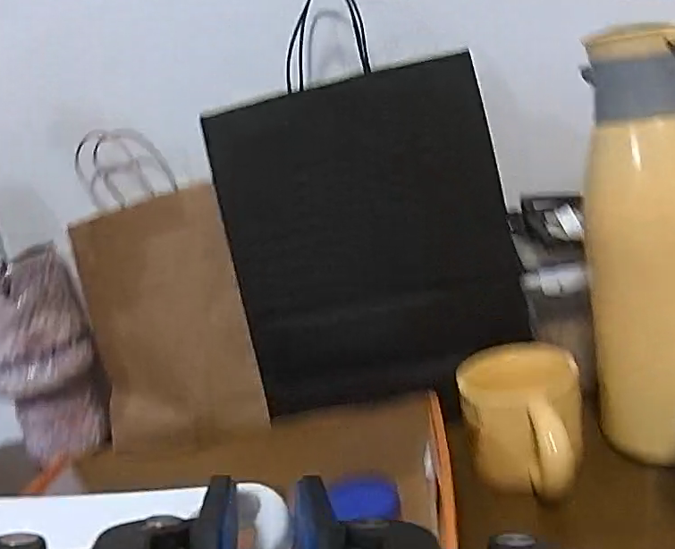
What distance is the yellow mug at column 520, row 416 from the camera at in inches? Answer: 17.8 inches
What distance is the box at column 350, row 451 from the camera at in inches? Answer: 20.4 inches
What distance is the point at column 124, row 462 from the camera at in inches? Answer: 21.3 inches
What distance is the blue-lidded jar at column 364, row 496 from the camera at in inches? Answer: 18.9 inches
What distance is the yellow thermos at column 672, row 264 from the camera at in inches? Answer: 16.2 inches
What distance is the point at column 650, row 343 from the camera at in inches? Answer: 17.1 inches
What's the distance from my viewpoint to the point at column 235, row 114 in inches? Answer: 22.9 inches
